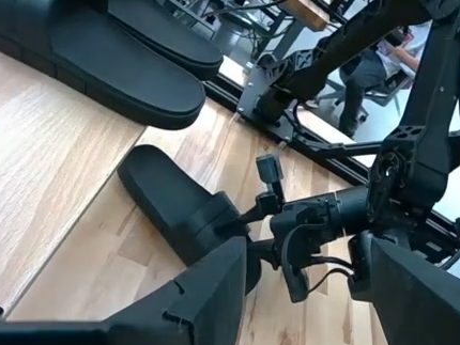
pre-approach end effector alignment for the black slide located at (60, 35):
left 19 cm; up 8 cm
the black slide located at (60, 35) depth value:
28 cm
